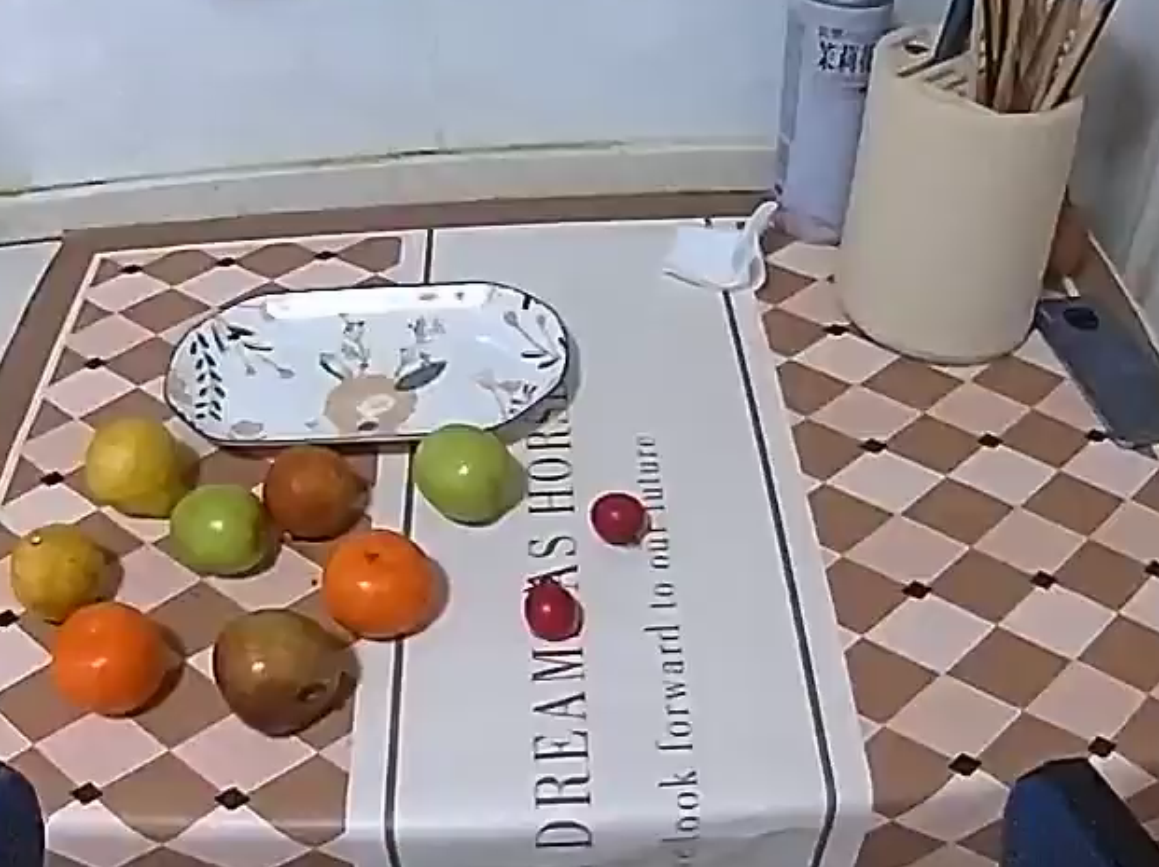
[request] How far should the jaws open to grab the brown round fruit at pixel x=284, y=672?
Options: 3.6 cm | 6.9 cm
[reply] 6.9 cm
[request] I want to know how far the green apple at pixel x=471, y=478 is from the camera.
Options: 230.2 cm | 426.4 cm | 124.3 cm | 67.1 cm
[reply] 67.1 cm
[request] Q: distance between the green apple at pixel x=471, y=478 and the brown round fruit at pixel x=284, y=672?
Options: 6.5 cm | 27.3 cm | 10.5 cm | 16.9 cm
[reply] 16.9 cm
